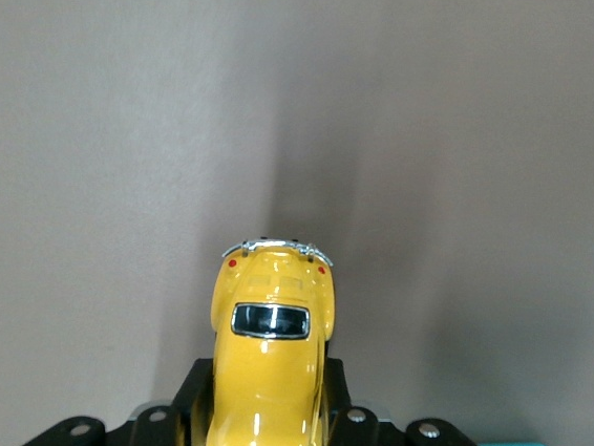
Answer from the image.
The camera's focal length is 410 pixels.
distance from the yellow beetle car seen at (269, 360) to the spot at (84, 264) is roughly 15 centimetres
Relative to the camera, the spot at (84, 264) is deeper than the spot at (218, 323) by 8 centimetres.
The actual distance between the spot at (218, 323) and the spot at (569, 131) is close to 24 centimetres.
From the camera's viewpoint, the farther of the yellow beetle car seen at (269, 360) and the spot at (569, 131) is the spot at (569, 131).
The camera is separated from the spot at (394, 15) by 23 centimetres.
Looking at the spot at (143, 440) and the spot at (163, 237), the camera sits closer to the spot at (143, 440).
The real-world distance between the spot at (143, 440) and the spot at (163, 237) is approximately 15 centimetres.
